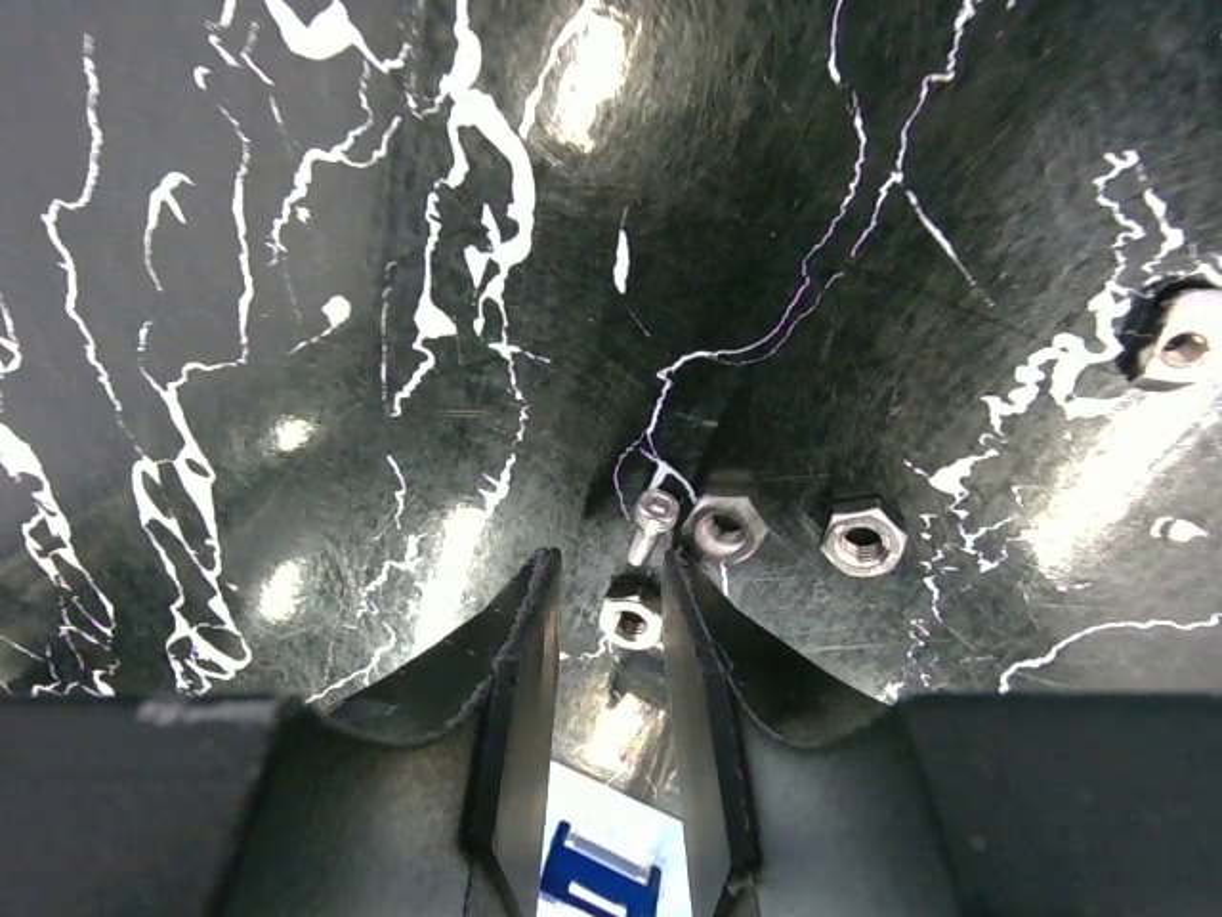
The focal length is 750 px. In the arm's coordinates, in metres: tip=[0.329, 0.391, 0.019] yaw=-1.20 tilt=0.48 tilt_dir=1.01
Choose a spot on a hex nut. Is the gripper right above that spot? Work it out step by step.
Hex nut: pixel (863, 545)
Spot straight below the gripper: (620, 544)
Error right in the image ≈ 0.048 m
Error up in the image ≈ 0.009 m
Image right, in the arm's axes = (cos(yaw), sin(yaw)) = (cos(-1.20), sin(-1.20)) = (0.362, -0.932)
Image up, in the arm's axes = (-sin(yaw), cos(yaw)) = (0.932, 0.362)
Move = error right × image right + error up × image up = 0.048 × (0.362, -0.932) + 0.009 × (0.932, 0.362) = (0.026, -0.041) m
Goal = tip + move = (0.329, 0.391) + (0.026, -0.041) = (0.355, 0.350) m
Length of the move = √(0.026² + (-0.041)²) = 0.049 m
Lined up (within 0.02 m)? 0.049 ≥ 0.02, so no
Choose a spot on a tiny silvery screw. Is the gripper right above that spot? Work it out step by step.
Tiny silvery screw: pixel (655, 514)
Spot straight below the gripper: (620, 544)
Error right in the image ≈ 0.008 m
Error up in the image ≈ 0.011 m
Image right, in the arm's axes = (cos(yaw), sin(yaw)) = (cos(-1.20), sin(-1.20)) = (0.362, -0.932)
Image up, in the arm's axes = (-sin(yaw), cos(yaw)) = (0.932, 0.362)
Move = error right × image right + error up × image up = 0.008 × (0.362, -0.932) + 0.011 × (0.932, 0.362) = (0.013, -0.003) m
Goal = tip + move = (0.329, 0.391) + (0.013, -0.003) = (0.342, 0.388) m
Length of the move = √(0.013² + (-0.003)²) = 0.013 m
Lined up (within 0.02 m)? 0.013 < 0.02, so yes
